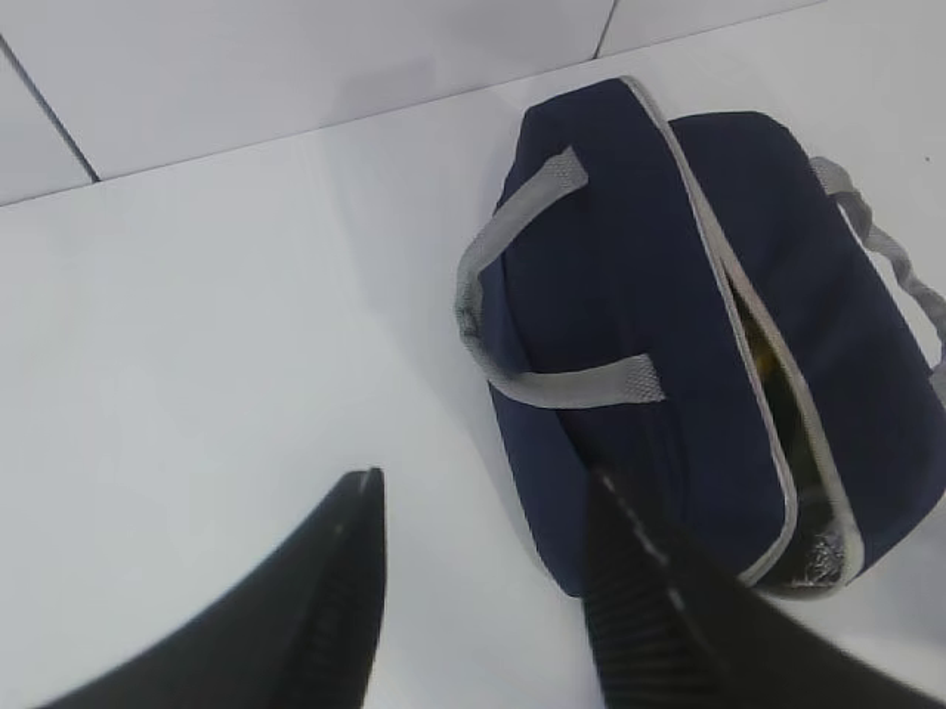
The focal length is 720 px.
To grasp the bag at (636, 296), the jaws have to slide right.
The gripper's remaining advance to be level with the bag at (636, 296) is 160 mm.
